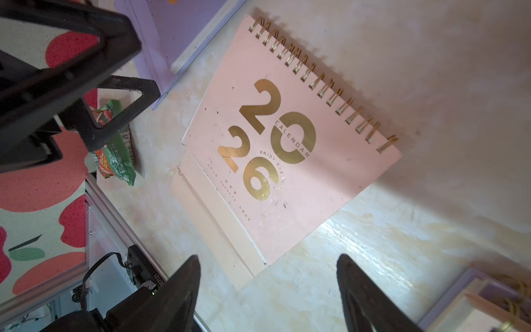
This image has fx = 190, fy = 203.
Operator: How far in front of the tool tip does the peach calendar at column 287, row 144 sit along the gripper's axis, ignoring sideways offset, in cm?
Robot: around 8.6 cm
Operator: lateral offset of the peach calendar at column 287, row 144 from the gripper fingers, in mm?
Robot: right: 17 mm
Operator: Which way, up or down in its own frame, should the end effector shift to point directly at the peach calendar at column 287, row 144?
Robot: up
